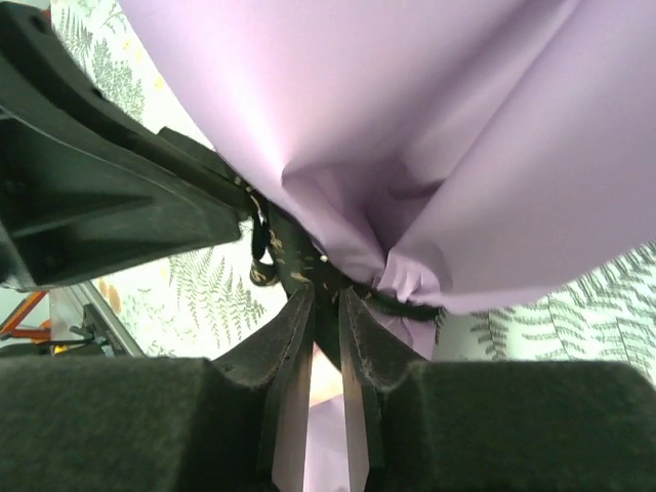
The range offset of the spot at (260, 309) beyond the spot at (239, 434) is 26.6 cm.
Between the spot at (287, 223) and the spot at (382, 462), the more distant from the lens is the spot at (287, 223).
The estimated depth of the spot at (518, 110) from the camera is 12.0 cm.
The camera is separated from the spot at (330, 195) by 13.9 cm.
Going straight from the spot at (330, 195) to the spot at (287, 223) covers 2.5 cm.
